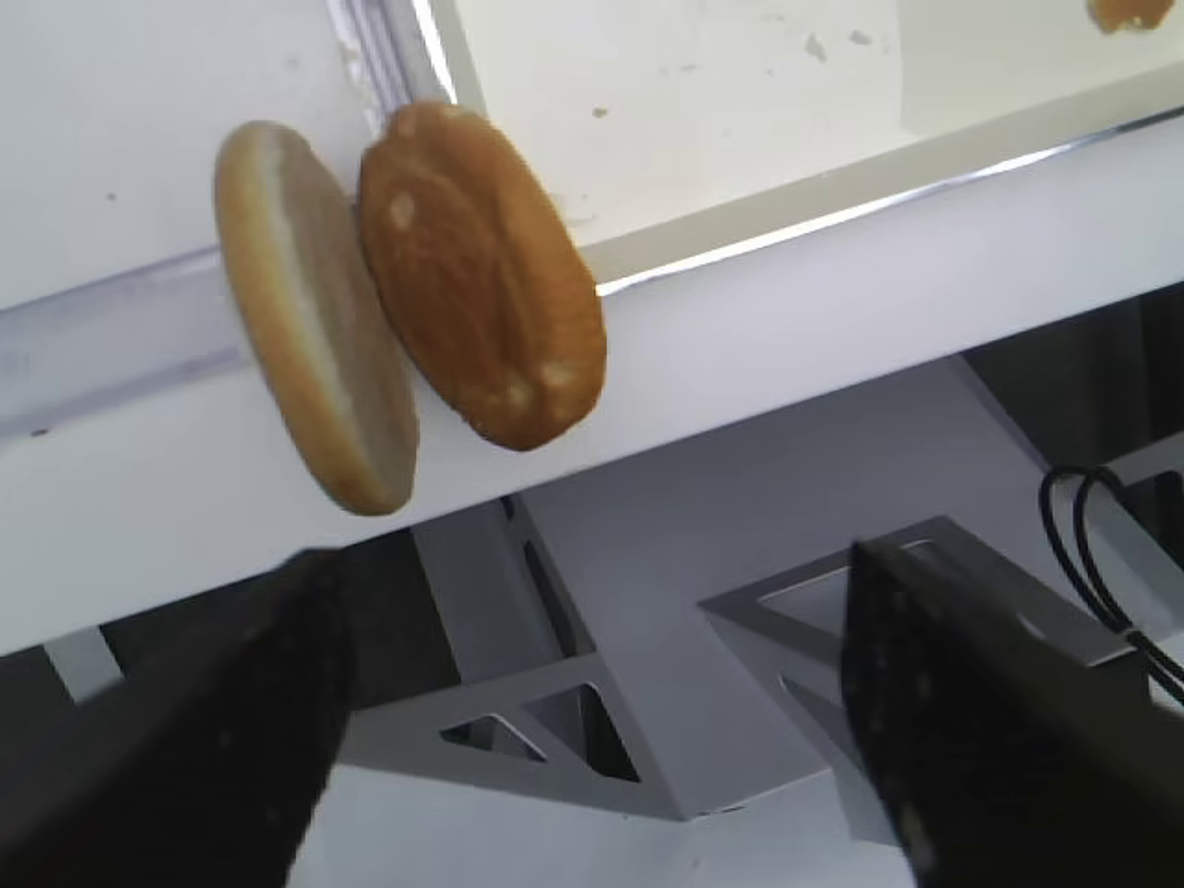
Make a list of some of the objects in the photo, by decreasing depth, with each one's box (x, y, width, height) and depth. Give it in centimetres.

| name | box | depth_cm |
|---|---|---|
| white tray | [433, 0, 751, 283] | 26.5 |
| clear plastic container | [0, 0, 440, 437] | 25.4 |
| brown bread roll | [359, 102, 248, 348] | 20.1 |
| brown bread roll | [215, 122, 203, 392] | 17.5 |

